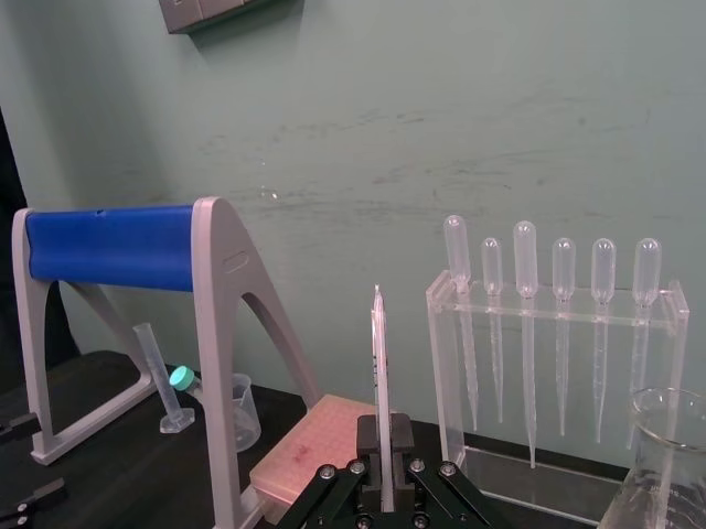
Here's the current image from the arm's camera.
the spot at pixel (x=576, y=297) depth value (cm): 29.0
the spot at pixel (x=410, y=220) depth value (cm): 66.3
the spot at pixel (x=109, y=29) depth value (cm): 81.8
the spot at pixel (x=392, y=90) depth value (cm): 60.3
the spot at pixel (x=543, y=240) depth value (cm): 57.5
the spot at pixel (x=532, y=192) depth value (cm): 56.1
